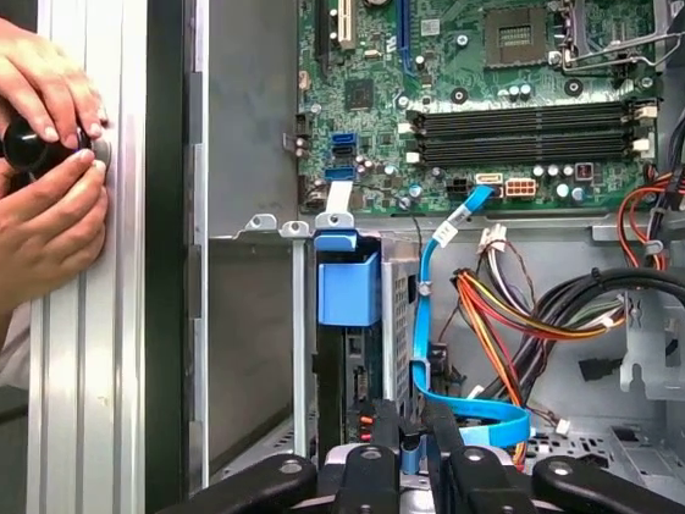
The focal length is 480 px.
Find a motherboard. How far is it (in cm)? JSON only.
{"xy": [465, 62], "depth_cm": 33.6}
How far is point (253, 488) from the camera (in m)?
0.096
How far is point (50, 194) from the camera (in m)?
0.381
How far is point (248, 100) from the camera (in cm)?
30.0
